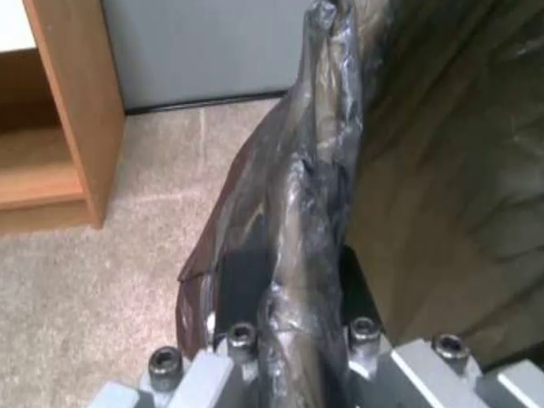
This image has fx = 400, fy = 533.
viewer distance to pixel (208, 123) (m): 0.995
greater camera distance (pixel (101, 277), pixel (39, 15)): pixel (101, 277)
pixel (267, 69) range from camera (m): 1.026
